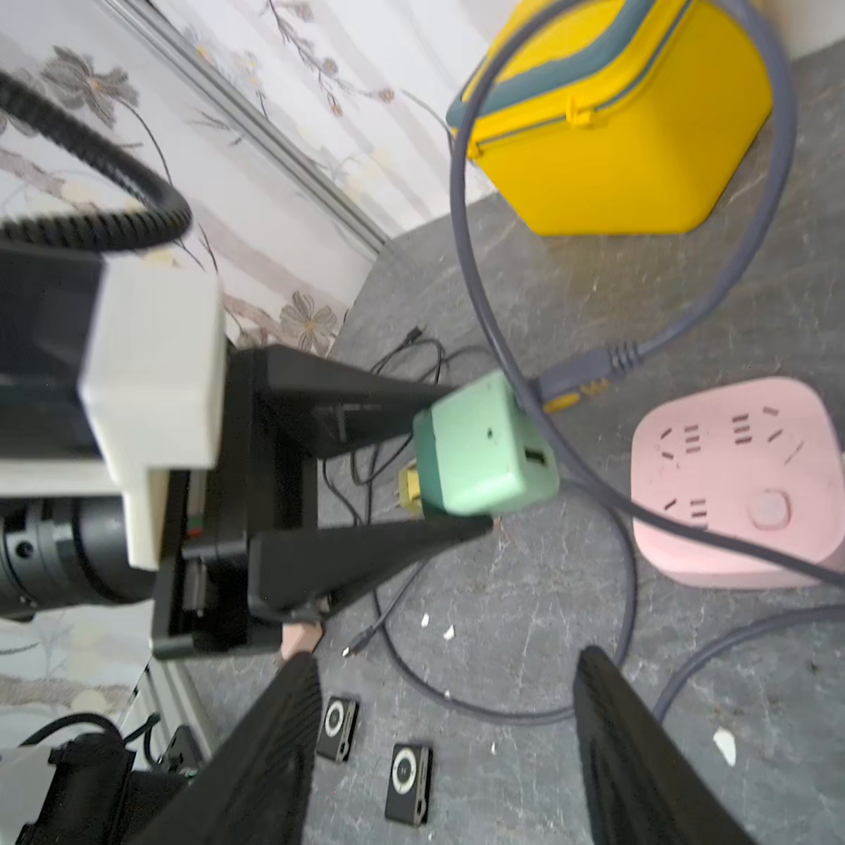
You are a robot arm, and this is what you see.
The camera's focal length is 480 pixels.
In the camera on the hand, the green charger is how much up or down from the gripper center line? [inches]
up by 0.4 inches

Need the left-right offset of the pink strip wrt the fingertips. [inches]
right by 5.9 inches

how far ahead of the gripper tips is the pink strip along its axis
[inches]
5.5 inches

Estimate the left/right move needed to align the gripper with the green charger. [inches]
right by 0.4 inches

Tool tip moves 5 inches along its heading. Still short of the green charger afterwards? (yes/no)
no

